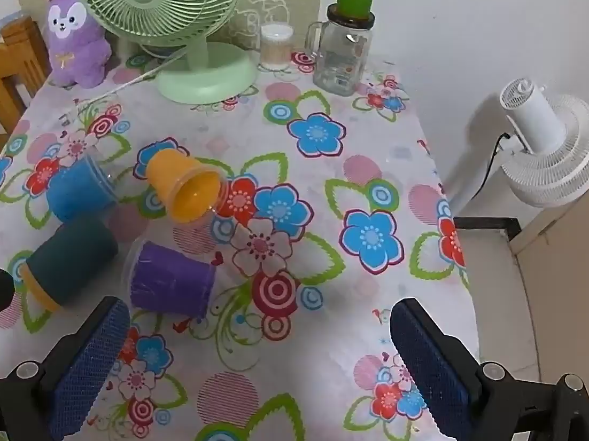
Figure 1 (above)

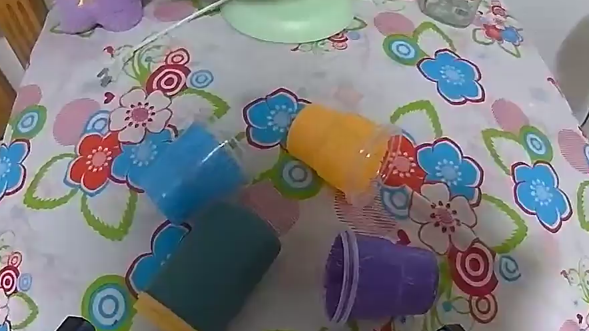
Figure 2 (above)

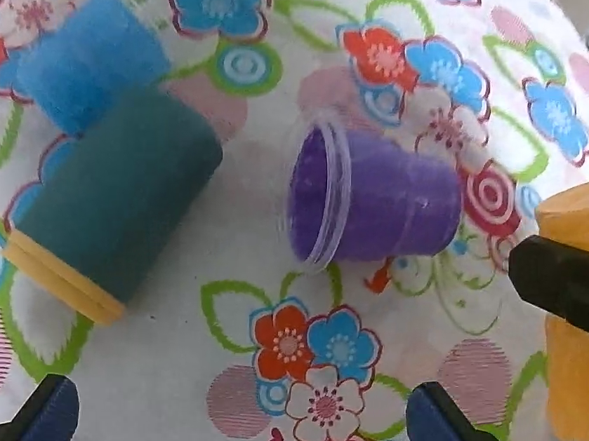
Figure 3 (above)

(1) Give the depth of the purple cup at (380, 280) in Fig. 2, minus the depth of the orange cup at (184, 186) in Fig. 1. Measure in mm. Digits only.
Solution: -97
